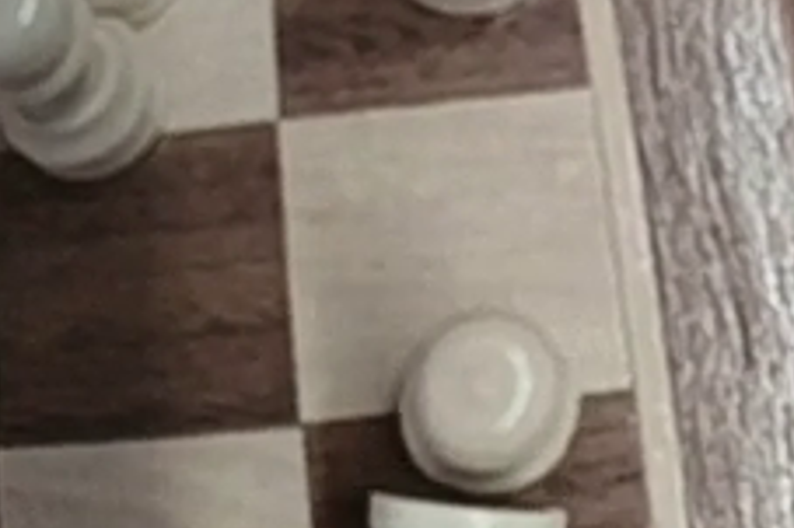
How broad is the cream pawn @ (491, 400)?
0.6 inches wide.

Between the cream pawn @ (491, 400) and the board @ (715, 183), what's closest to the camera?
The closer one is the cream pawn.

